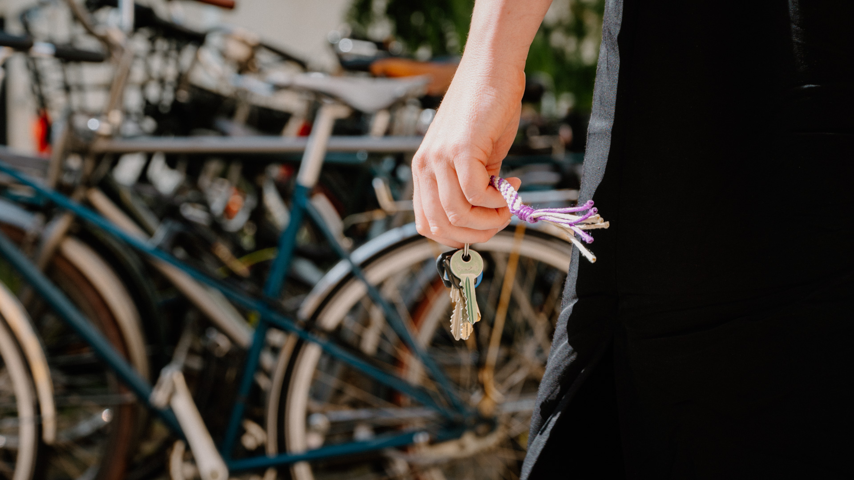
I need the actual distance from the braided keychain at pixel (555, 216) to the key at pixel (468, 279), not the on-screen one.
0.079 metres

I need the actual distance from the bicycle saddle at pixel (355, 89) to the bunch of keys at pixel (462, 287), not the on-screen one.
0.601 metres

I need the actual distance from the surface at (647, 388) to the surface at (634, 107), not the on-screen one.
0.182 metres

I need the actual distance from the surface at (298, 362) to the surface at (626, 138), not the on-screen one.
0.702 metres

Quick one: depth of the key at pixel (468, 279)?
0.526 metres

The bunch of keys is how far from the camera?
0.530 metres

